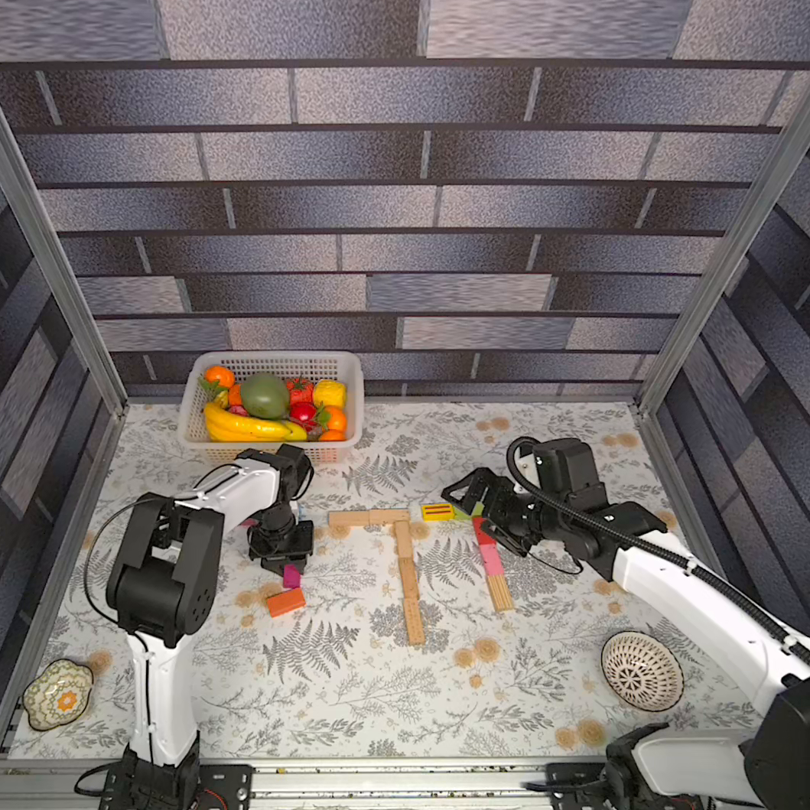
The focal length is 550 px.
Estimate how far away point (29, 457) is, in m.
0.948
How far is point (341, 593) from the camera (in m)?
0.951
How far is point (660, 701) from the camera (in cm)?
80.3
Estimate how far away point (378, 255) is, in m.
1.017
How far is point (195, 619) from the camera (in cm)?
56.0
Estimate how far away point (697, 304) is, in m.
1.050
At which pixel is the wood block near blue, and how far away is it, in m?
(403, 531), 1.017 m
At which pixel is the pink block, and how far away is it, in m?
(490, 554), 0.985 m
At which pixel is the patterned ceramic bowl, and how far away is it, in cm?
(62, 691), 83.8 cm
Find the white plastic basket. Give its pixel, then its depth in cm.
(346, 366), 117.1 cm
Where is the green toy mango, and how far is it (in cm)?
(265, 396), 110.3 cm
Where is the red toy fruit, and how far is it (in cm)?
(304, 392), 116.8 cm
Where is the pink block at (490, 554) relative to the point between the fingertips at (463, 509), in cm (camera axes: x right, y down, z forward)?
7.8, 9.6, 15.1
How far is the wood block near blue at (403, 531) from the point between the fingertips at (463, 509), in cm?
20.6
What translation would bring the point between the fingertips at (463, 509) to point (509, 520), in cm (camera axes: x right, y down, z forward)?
4.0, 0.3, -10.3
